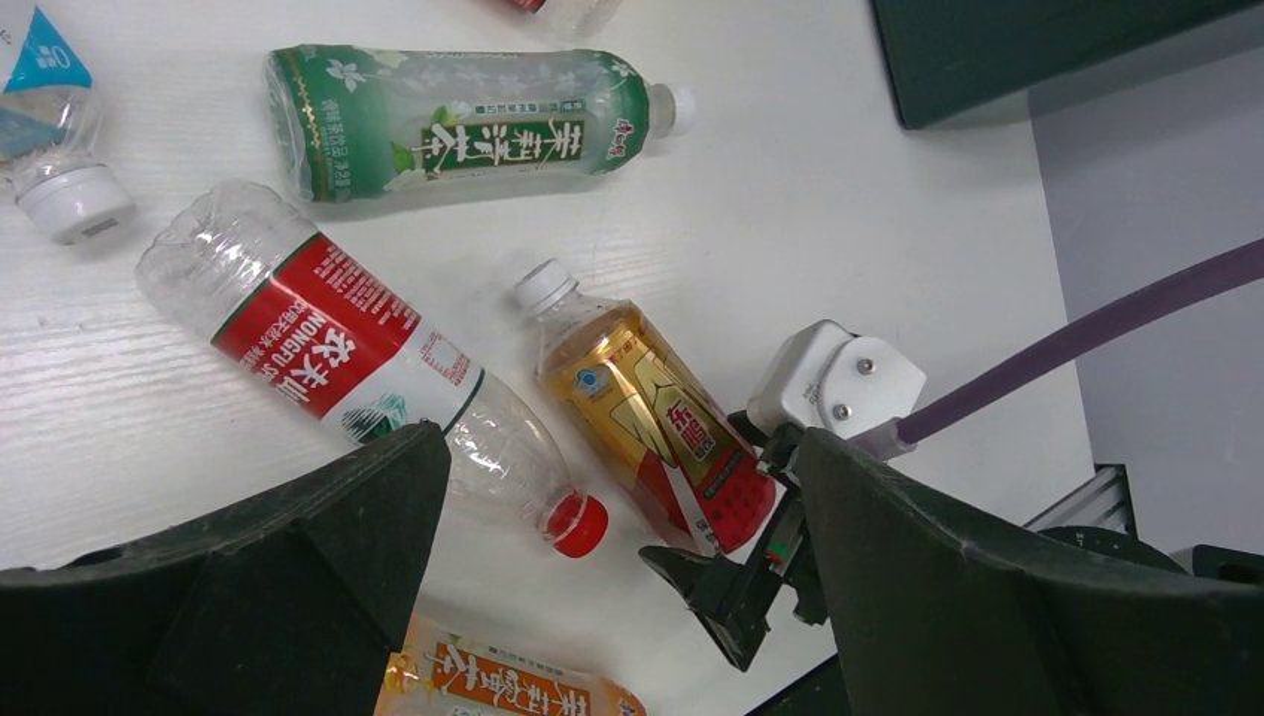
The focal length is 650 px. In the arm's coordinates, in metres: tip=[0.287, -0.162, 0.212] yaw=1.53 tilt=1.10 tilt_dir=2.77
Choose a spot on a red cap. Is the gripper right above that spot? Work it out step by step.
Red cap: at (577, 522)
Spot straight below the gripper: (413, 437)
Gap right in the image ≈ 0.071 m
Gap up in the image ≈ -0.041 m
Image right, in the arm's axes = (cos(yaw), sin(yaw)) = (cos(1.53), sin(1.53)) = (0.041, 0.999)
Image up, in the arm's axes = (-sin(yaw), cos(yaw)) = (-0.999, 0.041)
Move = gap right × image right + gap up × image up = 0.071 × (0.041, 0.999) + (-0.041) × (-0.999, 0.041) = (0.044, 0.069) m
Goal = tip + move = (0.287, -0.162) + (0.044, 0.069) = (0.331, -0.093) m
Length of the move = √(0.044² + 0.069²) = 0.082 m
Lined up (within 0.02 m)? 0.082 ≥ 0.02, so no
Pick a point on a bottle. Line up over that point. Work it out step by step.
Bottle: at (243, 272)
Spot straight below the gripper: (413, 437)
Gap right in the image ≈ -0.078 m
Gap up in the image ≈ 0.060 m
Image right, in the arm's axes = (cos(yaw), sin(yaw)) = (cos(1.53), sin(1.53)) = (0.041, 0.999)
Image up, in the arm's axes = (-sin(yaw), cos(yaw)) = (-0.999, 0.041)
Move = gap right × image right + gap up × image up = -0.078 × (0.041, 0.999) + 0.060 × (-0.999, 0.041) = (-0.063, -0.075) m
Goal = tip + move = (0.287, -0.162) + (-0.063, -0.075) = (0.224, -0.237) m
Length of the move = √((-0.063)² + (-0.075)²) = 0.098 m
Lined up before the move (within 0.02 m)? 0.098 ≥ 0.02, so no
